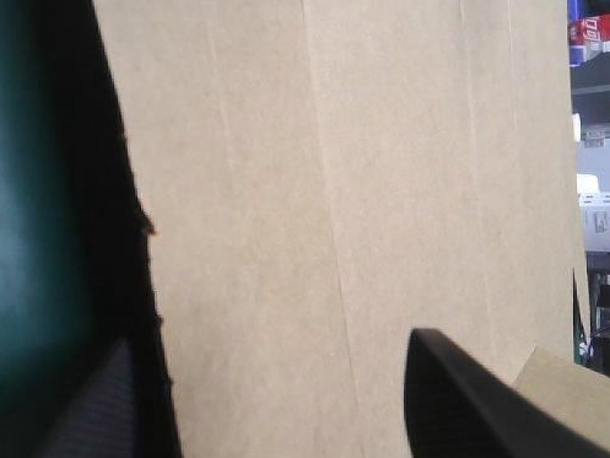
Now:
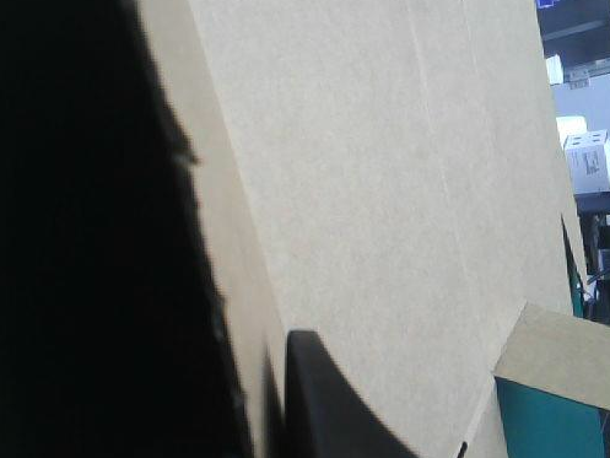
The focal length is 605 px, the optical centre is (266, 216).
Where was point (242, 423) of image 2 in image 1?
on the gripper
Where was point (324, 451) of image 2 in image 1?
on the gripper
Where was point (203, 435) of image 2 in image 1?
on the gripper
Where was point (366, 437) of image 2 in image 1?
on the gripper
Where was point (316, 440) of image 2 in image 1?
on the gripper
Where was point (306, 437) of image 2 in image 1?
on the gripper
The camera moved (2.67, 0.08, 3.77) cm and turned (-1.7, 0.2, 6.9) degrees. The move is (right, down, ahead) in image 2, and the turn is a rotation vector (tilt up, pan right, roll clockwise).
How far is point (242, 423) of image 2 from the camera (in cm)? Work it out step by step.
In image 1: it moves with the camera, so can't triangulate
Depth ≈ 8.1 cm
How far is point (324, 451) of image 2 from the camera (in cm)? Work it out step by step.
In image 1: it moves with the camera, so can't triangulate
Depth ≈ 7.6 cm
